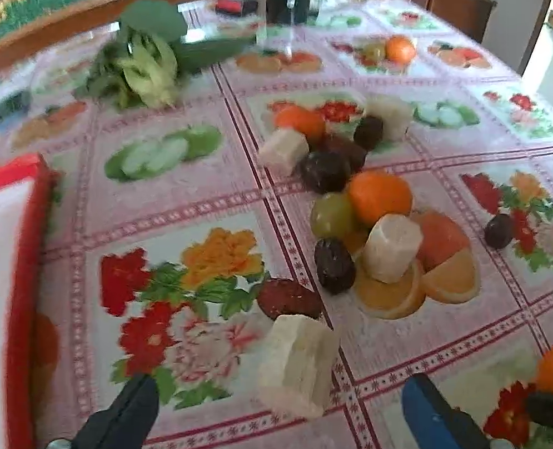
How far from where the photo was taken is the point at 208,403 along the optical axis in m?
0.130

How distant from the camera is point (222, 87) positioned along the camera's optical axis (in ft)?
0.956

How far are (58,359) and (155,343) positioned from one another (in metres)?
0.057

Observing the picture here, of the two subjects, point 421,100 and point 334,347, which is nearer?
point 334,347

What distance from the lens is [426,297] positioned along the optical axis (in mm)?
165

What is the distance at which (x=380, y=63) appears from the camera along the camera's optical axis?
34.2 cm

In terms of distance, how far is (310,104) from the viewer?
27.3 centimetres

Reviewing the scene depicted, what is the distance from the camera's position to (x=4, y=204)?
207 mm

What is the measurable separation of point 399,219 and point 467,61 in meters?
0.345

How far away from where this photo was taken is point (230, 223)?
0.631ft

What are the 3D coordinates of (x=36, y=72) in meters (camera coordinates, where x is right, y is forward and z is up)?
(-0.344, 0.375, 0.240)

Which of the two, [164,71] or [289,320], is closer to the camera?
[289,320]

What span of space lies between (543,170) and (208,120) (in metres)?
0.294

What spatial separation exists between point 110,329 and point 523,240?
260 millimetres

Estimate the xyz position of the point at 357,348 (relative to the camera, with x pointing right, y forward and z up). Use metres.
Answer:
(0.038, 0.148, -0.056)

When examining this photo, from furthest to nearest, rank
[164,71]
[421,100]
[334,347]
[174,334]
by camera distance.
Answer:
[421,100]
[164,71]
[174,334]
[334,347]

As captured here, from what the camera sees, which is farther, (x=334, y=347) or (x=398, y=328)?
(x=398, y=328)

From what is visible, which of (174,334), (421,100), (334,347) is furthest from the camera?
(421,100)

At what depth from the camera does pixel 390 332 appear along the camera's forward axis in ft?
0.500

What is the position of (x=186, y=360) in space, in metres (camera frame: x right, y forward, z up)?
(-0.041, 0.143, -0.061)

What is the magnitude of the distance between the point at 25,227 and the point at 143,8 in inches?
11.37

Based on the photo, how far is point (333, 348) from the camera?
0.423ft

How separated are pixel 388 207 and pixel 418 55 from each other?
304mm
